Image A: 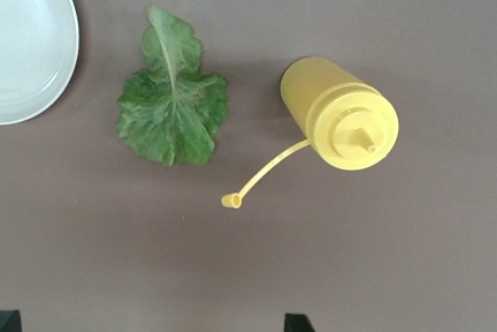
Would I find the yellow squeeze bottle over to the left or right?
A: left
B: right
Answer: B: right
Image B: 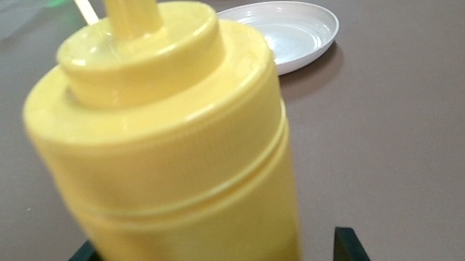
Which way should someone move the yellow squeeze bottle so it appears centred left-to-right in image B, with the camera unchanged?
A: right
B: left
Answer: A: right
